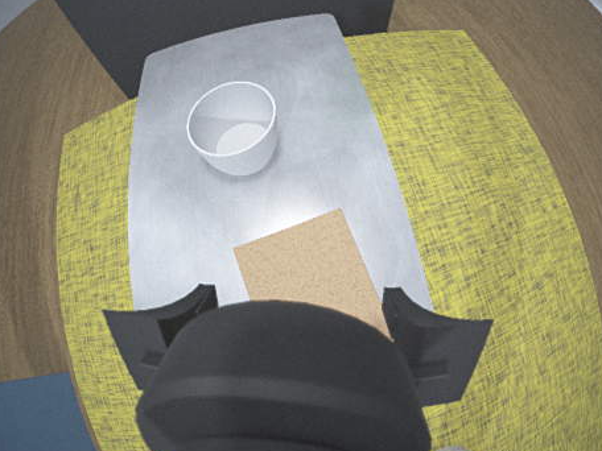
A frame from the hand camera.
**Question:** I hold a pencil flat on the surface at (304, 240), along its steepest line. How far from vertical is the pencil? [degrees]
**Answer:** 90

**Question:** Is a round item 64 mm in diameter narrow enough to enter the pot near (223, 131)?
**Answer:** Yes

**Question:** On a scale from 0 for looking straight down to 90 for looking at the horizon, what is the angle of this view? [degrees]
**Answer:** 15

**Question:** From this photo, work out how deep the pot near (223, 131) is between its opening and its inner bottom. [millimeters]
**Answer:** 76

